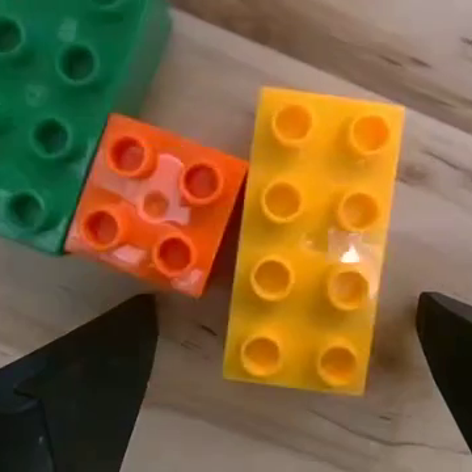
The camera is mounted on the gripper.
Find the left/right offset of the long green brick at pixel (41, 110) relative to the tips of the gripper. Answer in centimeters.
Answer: Left: 5.4 centimeters.
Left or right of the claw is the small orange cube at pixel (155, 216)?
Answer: Left.
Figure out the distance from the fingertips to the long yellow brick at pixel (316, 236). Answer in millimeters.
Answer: About 29 millimeters.
